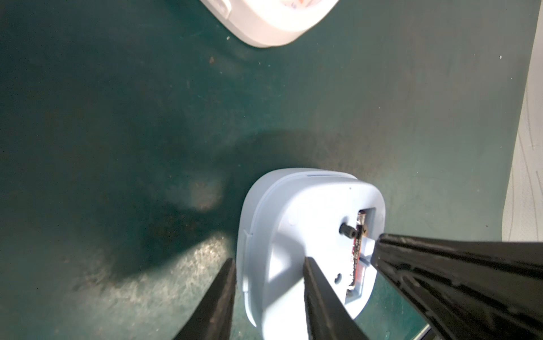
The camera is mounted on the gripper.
From this vantage point, how far off is pixel (417, 219)?
21.8cm.
From this vantage point, how far off is pixel (71, 94)?
7.2cm.
From this vantage point, how far off is pixel (295, 81)?
11.6cm.
From this vantage point, how far off is pixel (214, 34)?
9.2cm.
From this vantage point, how far off is pixel (226, 12)?
8.0cm.
From this vantage point, how far off is pixel (48, 189)?
7.3cm.
Pixel (267, 267) closer than 6cm to the lens?
Nope.
